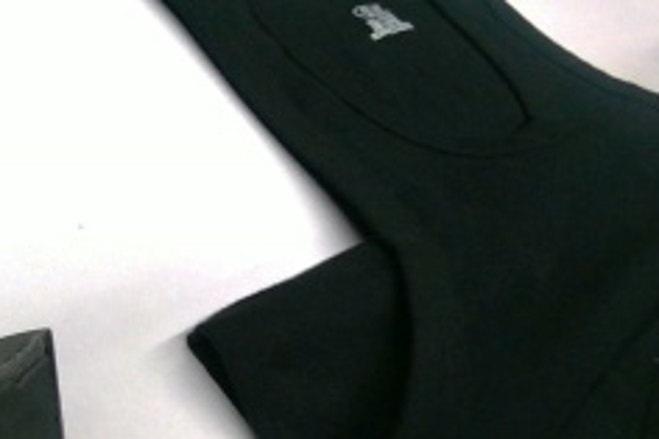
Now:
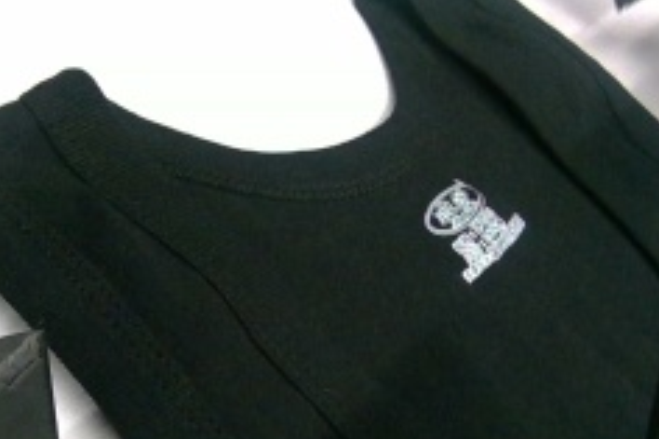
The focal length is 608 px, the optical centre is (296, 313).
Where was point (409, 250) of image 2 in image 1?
[342, 18]
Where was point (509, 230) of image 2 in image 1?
[401, 25]
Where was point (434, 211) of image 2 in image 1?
[359, 8]
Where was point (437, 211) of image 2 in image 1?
[361, 8]
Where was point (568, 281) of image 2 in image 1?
[434, 53]
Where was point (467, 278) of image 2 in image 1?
[373, 37]
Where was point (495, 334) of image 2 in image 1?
[384, 57]
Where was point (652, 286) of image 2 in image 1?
[487, 69]
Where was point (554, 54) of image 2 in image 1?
out of view
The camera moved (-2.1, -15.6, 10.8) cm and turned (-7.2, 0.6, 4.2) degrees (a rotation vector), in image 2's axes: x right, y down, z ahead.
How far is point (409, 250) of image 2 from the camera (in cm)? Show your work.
In image 1: (342, 18)
Lens distortion: small
With the camera's turn undone = (342, 18) rotated by (7.2, -0.6, -4.2) degrees = (313, -85)
Shift in y = -85 − 250 = -335 px
Pixels from centre = -85 − 313 = -398 px
Depth = (focal length × move down − pixels from centre × move ahead) ÷ shift = (608 × (-15.6) − (-398) × 10.8) ÷ (-335) = (-9484.8 − (-4298.4)) ÷ (-335) = -5186.4 ÷ (-335) = 15.5 cm
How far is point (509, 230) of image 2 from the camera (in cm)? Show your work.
In image 1: (401, 25)
Lens distortion: small
With the camera's turn undone = (401, 25) rotated by (7.2, -0.6, -4.2) degrees = (376, -82)
Shift in y = -82 − 230 = -312 px
Pixels from centre = -82 − 313 = -395 px
Depth = (focal length × move down − pixels from centre × move ahead) ÷ shift = (608 × (-15.6) − (-395) × 10.8) ÷ (-312) = (-9484.8 − (-4266)) ÷ (-312) = -5218.8 ÷ (-312) = 16.7 cm
